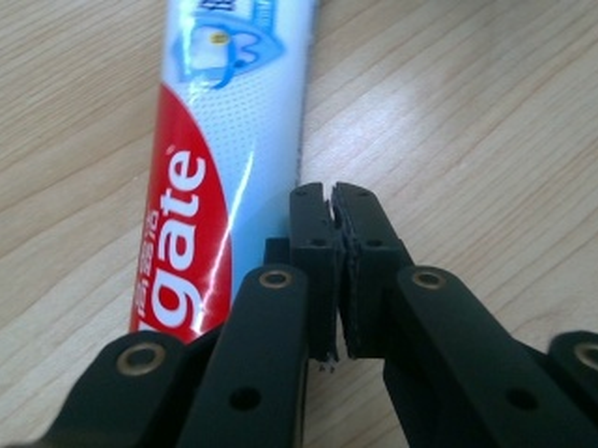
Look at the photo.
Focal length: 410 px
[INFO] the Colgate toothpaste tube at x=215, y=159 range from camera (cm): 10.3
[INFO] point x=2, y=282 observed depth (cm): 12.3
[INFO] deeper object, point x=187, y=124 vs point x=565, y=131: point x=565, y=131
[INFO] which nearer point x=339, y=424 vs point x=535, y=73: point x=339, y=424
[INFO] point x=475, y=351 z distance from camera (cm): 5.7
